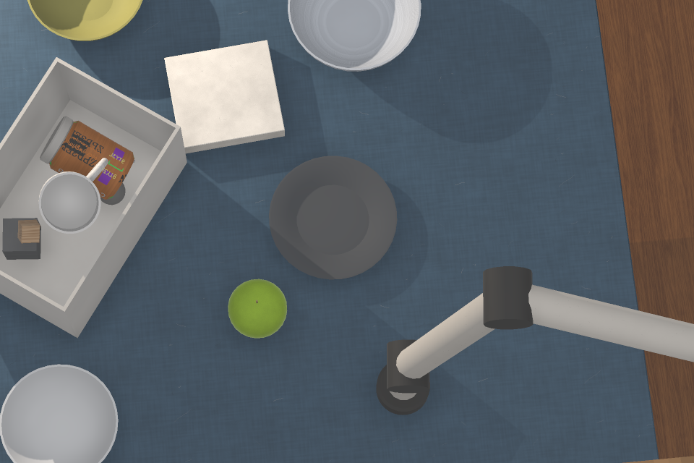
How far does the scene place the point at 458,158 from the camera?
3087mm

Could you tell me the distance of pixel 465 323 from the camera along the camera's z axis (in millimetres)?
2534

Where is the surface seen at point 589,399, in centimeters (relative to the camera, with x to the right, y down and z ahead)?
(34.2, 23.7, 300.0)

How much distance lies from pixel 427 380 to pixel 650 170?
1.044 m

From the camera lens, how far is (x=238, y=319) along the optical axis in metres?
2.954

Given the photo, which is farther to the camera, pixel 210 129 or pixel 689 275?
pixel 689 275

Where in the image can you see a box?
(225, 96)

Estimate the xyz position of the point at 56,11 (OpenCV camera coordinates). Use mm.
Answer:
(-426, -322, 3121)

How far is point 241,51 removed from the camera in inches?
121.66

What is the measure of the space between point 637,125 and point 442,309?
0.862 meters

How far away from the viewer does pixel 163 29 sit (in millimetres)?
3128

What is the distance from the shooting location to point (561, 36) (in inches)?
123.57

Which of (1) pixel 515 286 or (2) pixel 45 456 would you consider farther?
(2) pixel 45 456

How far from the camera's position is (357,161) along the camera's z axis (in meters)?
3.064

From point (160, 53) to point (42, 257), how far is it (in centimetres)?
34.9

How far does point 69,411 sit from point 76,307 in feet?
0.549

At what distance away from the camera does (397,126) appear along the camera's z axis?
3.098 meters

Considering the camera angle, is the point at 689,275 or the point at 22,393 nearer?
the point at 22,393
